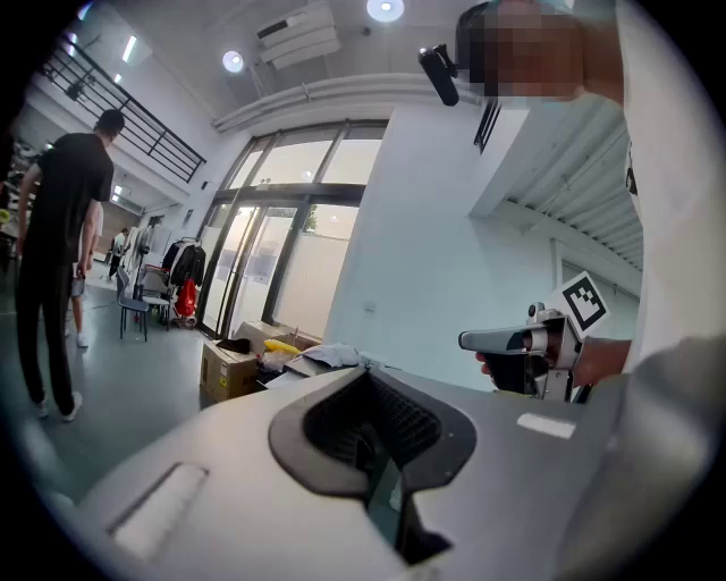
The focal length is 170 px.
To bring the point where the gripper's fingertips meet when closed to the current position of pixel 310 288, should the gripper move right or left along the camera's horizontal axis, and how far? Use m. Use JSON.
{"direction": "left", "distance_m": 0.687}

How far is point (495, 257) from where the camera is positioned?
4.769 feet

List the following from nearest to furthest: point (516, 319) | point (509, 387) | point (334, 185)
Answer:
point (509, 387) → point (516, 319) → point (334, 185)

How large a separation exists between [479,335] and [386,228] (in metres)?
1.62

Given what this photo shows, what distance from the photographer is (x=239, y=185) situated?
2677 mm

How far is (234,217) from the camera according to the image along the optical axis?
249.1cm

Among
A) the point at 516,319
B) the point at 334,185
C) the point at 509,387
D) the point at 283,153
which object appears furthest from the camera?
the point at 283,153

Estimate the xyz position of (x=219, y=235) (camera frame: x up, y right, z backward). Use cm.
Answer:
(91.4, -253.7, -237.7)

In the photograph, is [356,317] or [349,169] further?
[349,169]

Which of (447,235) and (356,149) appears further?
(356,149)

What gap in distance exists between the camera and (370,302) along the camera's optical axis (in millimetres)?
1574

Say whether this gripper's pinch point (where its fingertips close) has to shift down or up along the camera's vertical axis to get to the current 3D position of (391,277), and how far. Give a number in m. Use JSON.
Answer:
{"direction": "up", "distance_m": 0.152}

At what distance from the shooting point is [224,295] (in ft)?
7.15

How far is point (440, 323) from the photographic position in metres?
1.45

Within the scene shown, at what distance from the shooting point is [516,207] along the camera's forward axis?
4.554 ft

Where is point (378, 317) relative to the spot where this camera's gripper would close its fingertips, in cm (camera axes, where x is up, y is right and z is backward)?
(-21.2, 10.6, -143.2)

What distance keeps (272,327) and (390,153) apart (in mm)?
2571

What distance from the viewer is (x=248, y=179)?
2580 mm

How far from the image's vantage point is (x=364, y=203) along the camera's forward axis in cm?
174.8

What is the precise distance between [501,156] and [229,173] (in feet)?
15.47

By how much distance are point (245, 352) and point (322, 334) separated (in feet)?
2.77

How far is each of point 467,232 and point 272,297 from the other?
239.0 centimetres

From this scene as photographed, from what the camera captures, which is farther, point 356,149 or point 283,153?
point 283,153

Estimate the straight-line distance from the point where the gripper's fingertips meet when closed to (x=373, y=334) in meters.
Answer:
1.46

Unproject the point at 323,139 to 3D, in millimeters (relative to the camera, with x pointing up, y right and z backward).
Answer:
(2751, -772, -2525)

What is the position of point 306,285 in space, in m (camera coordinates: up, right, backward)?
(0.033, -0.728, -2.055)

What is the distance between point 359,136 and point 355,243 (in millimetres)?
2309
